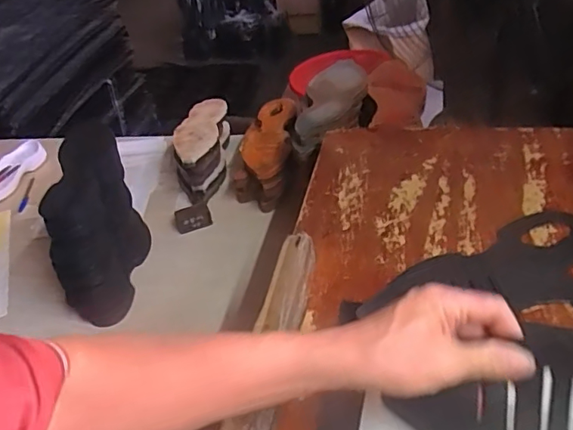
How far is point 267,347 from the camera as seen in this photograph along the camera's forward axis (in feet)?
1.222

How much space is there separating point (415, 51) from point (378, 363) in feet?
6.467

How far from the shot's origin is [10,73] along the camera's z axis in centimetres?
155.5

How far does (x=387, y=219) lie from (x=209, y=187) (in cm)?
49.3

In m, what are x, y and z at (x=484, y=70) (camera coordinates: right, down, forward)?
(0.552, -0.412, 1.539)

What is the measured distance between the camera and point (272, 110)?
1156 millimetres

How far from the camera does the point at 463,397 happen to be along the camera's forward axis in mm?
411

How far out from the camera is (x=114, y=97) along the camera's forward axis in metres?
2.133

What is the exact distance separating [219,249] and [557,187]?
0.529 metres

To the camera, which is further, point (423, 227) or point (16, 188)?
point (16, 188)

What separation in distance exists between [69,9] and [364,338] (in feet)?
6.441

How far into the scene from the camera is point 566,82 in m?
1.337

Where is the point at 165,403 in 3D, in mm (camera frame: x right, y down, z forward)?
(-86, 133, 356)

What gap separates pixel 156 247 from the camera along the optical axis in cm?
96.1

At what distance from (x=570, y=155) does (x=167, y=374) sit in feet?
1.988

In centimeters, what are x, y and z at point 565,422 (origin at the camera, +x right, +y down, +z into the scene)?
(18.8, 14.3, 38.6)

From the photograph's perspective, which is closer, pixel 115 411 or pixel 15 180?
pixel 115 411

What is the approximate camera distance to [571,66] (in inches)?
51.85

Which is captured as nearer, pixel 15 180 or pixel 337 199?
pixel 337 199

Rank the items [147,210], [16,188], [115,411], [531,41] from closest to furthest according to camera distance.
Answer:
[115,411] → [147,210] → [16,188] → [531,41]

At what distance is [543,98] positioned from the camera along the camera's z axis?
1.382 metres

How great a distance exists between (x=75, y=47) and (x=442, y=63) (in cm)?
140.1

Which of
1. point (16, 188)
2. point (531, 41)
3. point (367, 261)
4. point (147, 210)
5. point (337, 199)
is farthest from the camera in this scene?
point (531, 41)
